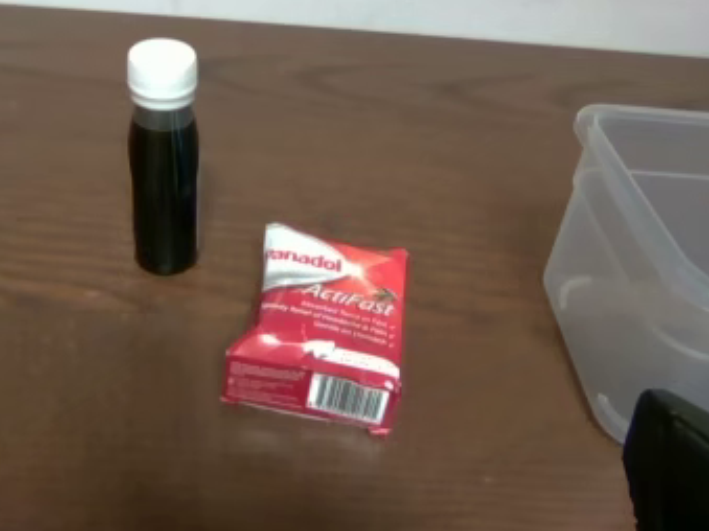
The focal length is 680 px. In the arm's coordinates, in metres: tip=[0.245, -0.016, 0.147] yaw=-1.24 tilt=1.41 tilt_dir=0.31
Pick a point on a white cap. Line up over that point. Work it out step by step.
White cap: at (162, 59)
Going straight down, the gripper lands: below the image
Error right in the image ≈ -0.048 m
Error up in the image ≈ 0.210 m
Image right, in the arm's axes = (cos(yaw), sin(yaw)) = (cos(-1.24), sin(-1.24)) = (0.325, -0.946)
Image up, in the arm's axes = (-sin(yaw), cos(yaw)) = (0.946, 0.325)
Move = error right · image right + error up · image up = -0.048 · (0.325, -0.946) + 0.210 · (0.946, 0.325) = (0.183, 0.114) m
Goal = tip + move = (0.245, -0.016) + (0.183, 0.114) = (0.428, 0.098) m
Length of the move = √(0.183² + 0.114²) = 0.216 m
Lined up already (within 0.02 m)? 0.216 ≥ 0.02, so no
